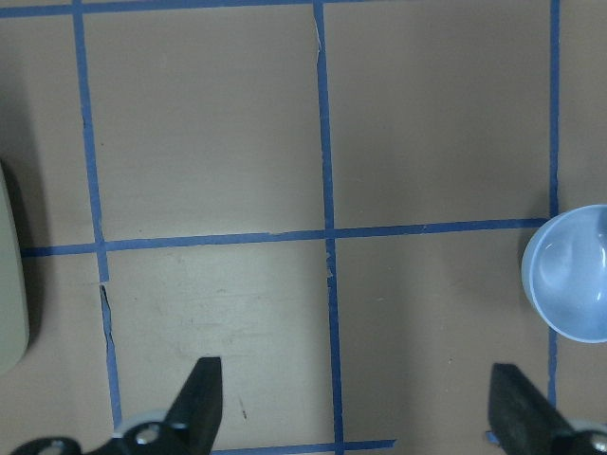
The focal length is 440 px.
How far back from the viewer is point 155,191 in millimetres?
458

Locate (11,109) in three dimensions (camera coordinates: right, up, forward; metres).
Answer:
(-0.300, 0.122, 0.447)

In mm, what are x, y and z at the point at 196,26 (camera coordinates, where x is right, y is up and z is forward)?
(-110, 205, 442)

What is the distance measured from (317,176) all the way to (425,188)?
11.5 centimetres

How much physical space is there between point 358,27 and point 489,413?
0.400 metres

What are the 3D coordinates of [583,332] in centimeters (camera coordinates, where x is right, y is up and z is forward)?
(27.4, -10.1, 43.2)

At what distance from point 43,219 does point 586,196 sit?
22.67 inches

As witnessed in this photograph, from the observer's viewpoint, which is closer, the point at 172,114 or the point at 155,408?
the point at 172,114

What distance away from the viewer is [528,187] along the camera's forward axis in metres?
0.466

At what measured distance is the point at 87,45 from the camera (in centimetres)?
44.2

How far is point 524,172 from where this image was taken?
0.464 metres

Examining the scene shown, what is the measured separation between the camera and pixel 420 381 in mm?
486

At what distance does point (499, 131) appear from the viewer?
459 mm

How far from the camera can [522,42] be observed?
0.450m

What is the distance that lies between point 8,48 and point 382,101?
0.383 meters

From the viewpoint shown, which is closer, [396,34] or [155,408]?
[396,34]

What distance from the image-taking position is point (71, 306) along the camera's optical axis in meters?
0.470

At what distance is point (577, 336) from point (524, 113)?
0.753 ft

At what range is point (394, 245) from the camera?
18.47 inches

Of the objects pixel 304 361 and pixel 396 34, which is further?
pixel 304 361

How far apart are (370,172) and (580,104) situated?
231mm
